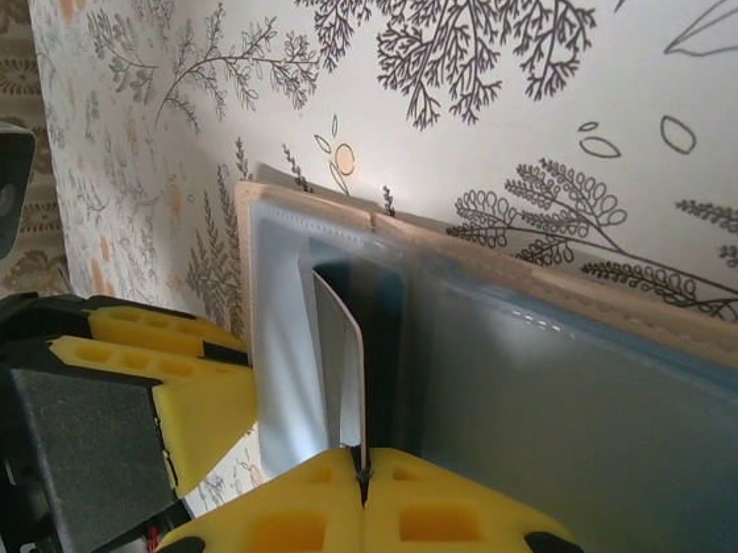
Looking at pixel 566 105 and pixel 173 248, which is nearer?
pixel 566 105

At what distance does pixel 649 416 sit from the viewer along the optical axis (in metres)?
0.071

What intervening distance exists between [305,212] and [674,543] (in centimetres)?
9.9

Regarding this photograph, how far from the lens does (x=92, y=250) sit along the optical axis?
387 mm

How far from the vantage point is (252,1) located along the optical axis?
140 mm

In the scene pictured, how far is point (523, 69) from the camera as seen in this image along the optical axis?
81mm

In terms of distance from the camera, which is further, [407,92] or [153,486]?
[153,486]

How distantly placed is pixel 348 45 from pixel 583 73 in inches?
2.22

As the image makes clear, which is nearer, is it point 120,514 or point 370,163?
point 370,163

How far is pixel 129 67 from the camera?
0.236 m

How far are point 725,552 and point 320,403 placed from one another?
0.087 metres

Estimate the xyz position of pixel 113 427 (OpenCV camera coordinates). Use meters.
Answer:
(-0.068, 0.040, 0.135)

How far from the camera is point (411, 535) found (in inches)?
2.72

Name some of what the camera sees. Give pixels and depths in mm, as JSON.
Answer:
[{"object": "card", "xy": [343, 360], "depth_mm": 114}]

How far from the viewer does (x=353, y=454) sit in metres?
0.086

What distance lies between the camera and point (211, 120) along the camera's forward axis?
0.176 m

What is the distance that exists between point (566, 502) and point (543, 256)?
4.0cm

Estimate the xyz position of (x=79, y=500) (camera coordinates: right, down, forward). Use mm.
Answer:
(-79, 61, 137)
